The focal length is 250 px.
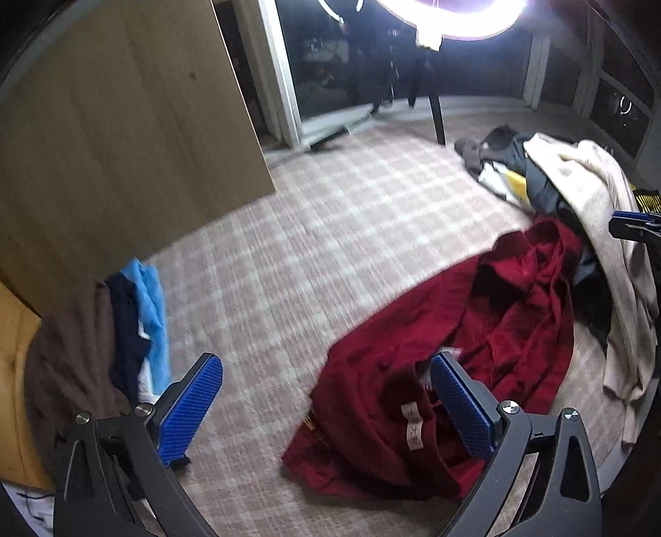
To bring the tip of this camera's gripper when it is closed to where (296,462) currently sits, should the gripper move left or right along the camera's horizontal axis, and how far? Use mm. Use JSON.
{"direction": "left", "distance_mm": 25}

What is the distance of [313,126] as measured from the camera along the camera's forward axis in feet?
1.41

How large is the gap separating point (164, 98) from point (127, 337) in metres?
0.28

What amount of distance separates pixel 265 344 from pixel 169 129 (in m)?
0.29

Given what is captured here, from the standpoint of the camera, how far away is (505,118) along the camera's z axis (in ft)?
1.49

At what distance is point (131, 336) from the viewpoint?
0.701ft

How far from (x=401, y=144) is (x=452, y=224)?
201 millimetres

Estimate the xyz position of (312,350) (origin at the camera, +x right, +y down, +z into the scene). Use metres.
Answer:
(-0.013, 0.066, 0.233)

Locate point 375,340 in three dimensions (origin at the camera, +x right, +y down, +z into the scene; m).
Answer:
(0.042, 0.052, 0.211)

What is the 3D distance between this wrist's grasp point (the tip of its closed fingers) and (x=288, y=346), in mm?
117

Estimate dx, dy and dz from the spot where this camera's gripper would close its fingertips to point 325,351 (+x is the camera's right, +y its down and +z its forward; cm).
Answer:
(-0.1, 3.2, 10.1)

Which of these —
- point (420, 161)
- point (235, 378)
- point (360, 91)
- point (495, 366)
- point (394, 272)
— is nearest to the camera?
point (495, 366)

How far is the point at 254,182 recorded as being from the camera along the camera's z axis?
33.2 centimetres

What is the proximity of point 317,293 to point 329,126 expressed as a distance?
13.96 inches

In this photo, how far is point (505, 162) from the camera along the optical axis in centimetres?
30.6

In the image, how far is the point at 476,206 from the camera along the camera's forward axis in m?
0.30

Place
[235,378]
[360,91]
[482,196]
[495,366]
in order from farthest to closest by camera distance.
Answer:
[360,91], [482,196], [235,378], [495,366]

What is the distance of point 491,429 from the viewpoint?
0.06 m

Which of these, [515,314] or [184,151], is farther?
[184,151]

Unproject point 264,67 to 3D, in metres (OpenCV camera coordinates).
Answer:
(-0.097, -0.329, 0.282)

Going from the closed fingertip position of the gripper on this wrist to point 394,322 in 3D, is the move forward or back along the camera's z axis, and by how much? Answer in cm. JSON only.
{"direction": "forward", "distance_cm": 8.7}

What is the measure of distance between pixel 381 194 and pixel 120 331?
36.4cm

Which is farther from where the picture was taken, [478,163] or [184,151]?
[478,163]

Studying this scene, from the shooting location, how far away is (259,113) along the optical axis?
0.38m

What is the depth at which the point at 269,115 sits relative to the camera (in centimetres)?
37.5

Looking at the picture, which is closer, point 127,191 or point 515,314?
point 515,314

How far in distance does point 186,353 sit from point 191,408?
7.90 inches
